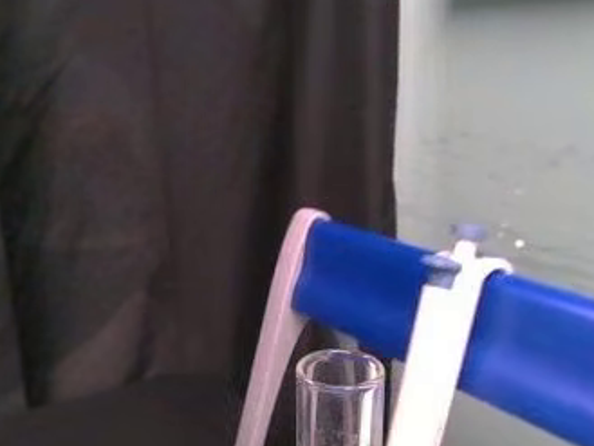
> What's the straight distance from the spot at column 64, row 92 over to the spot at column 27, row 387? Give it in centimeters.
about 33.3 centimetres
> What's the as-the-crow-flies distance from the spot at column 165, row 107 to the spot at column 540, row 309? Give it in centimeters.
about 55.7 centimetres
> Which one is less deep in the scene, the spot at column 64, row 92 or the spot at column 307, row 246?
the spot at column 307, row 246
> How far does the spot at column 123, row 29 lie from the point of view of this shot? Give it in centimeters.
about 77.3 centimetres
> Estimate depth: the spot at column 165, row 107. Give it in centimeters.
about 81.6 centimetres
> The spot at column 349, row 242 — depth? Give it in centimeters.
about 48.9 centimetres
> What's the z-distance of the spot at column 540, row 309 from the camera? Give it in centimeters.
about 36.4 centimetres
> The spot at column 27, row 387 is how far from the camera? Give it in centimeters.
about 79.3 centimetres
